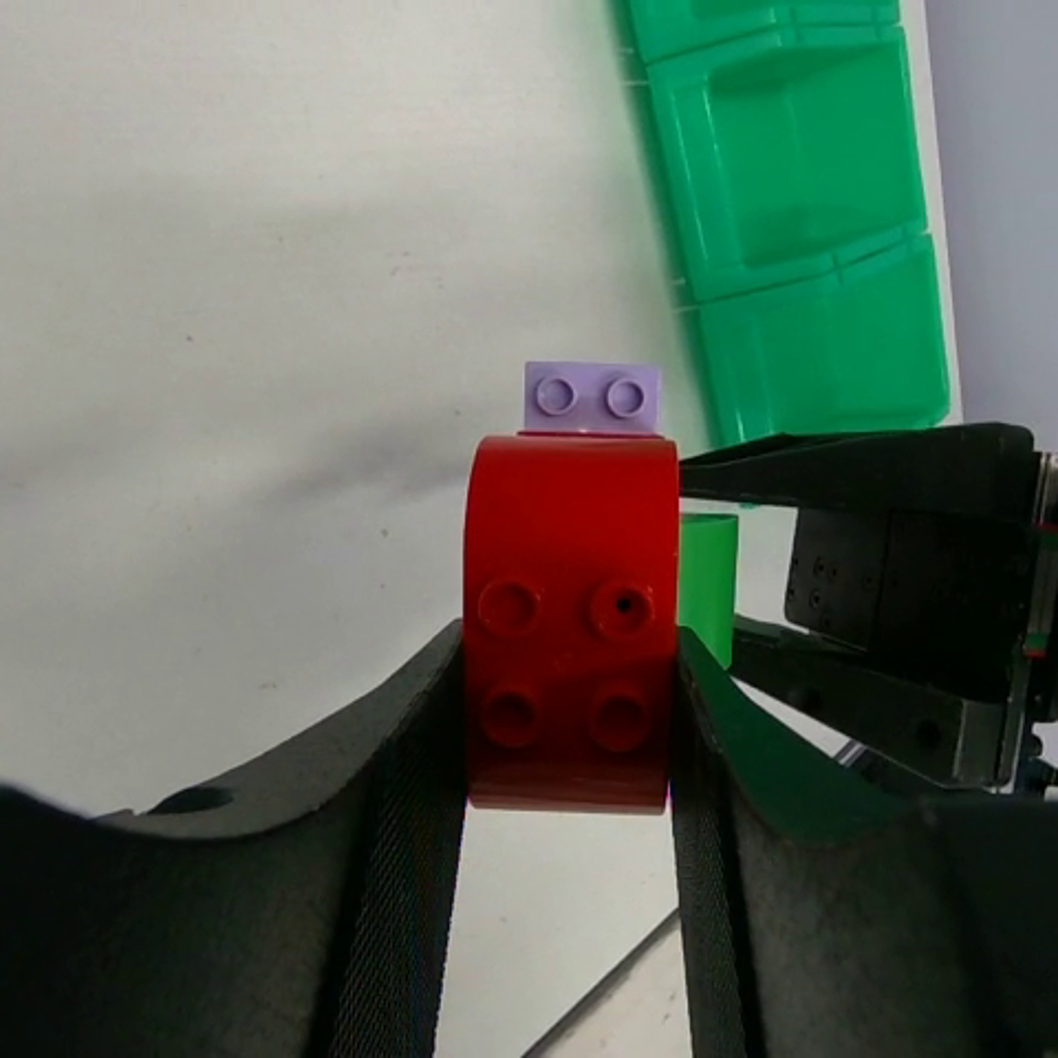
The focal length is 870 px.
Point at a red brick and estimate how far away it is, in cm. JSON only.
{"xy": [571, 618], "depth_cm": 12.8}
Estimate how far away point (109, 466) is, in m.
0.289
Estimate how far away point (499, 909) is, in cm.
41.9
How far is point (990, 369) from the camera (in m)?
0.791
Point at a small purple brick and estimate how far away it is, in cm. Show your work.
Pixel: (591, 395)
Opposite edges: (526, 395), (660, 400)
Size in the image = sqrt((660 - 526)^2 + (400 - 395)^2) = 134 px
Actual size ≈ 3.1 cm
Distance = focal length * actual size / size in the image = 870 * 3.1 / 134 = 20.1 cm
